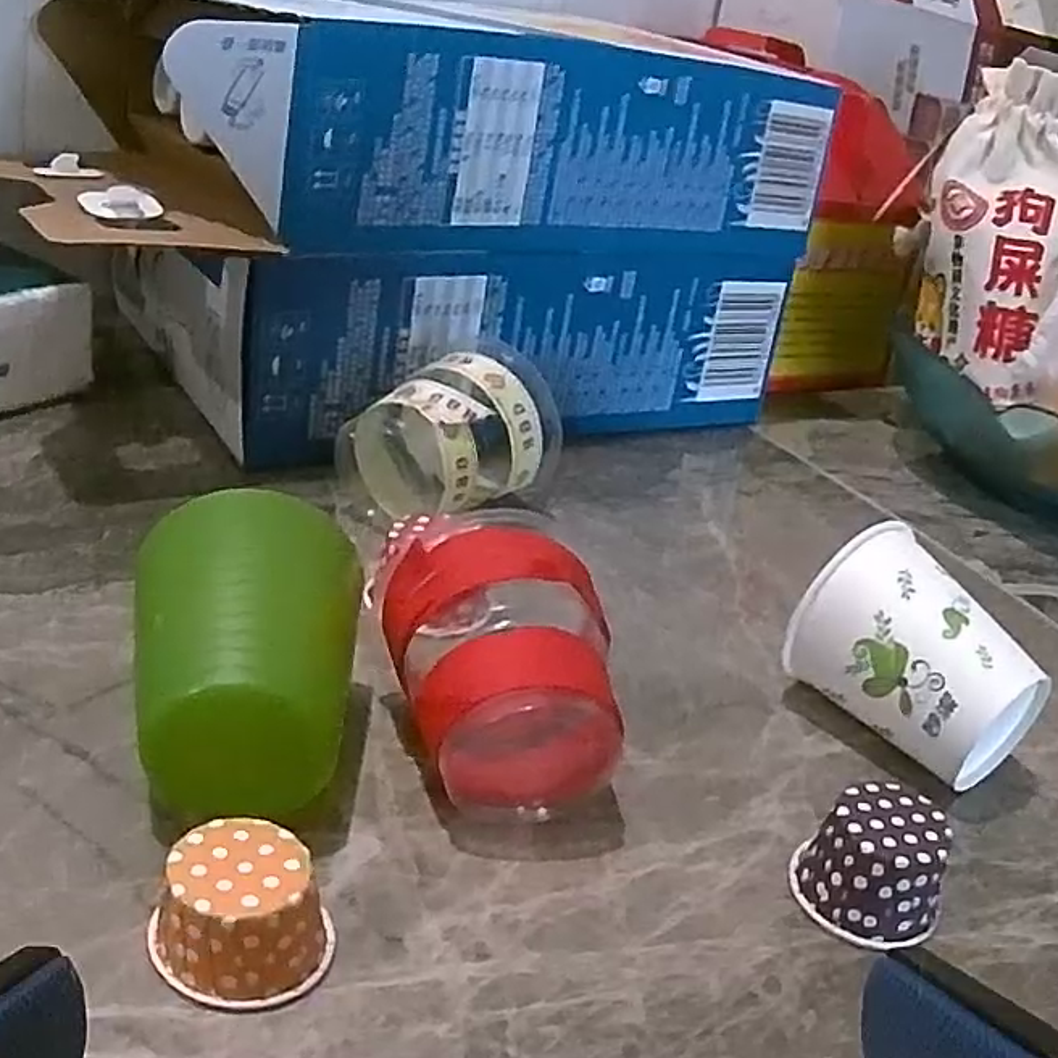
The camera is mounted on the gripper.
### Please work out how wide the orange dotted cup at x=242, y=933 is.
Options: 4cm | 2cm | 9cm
4cm

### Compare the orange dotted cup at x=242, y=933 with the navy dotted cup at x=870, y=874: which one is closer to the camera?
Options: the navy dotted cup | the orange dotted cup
the orange dotted cup

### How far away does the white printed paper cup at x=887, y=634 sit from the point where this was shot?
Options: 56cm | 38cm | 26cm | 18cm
38cm

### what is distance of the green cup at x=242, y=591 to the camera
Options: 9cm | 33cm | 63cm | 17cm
33cm

